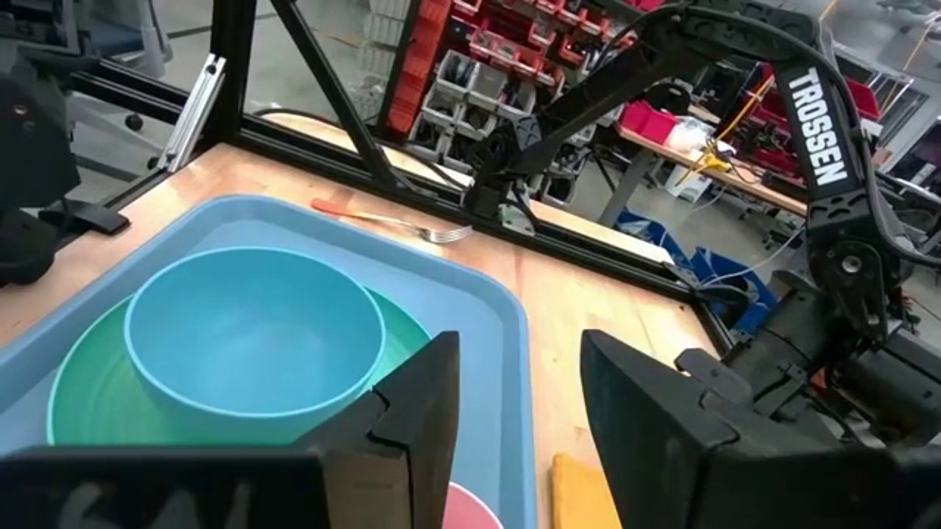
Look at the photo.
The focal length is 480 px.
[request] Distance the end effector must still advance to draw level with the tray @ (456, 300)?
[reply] 38.5cm
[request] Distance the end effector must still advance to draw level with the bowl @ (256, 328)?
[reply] 19.9cm
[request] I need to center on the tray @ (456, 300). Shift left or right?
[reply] Left
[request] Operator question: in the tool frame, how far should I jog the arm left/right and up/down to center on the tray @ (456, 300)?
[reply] 3.0cm to the left, 16.4cm down
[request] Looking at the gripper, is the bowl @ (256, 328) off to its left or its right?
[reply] Left
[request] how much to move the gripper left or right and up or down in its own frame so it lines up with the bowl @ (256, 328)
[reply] 16.2cm to the left, 10.0cm down
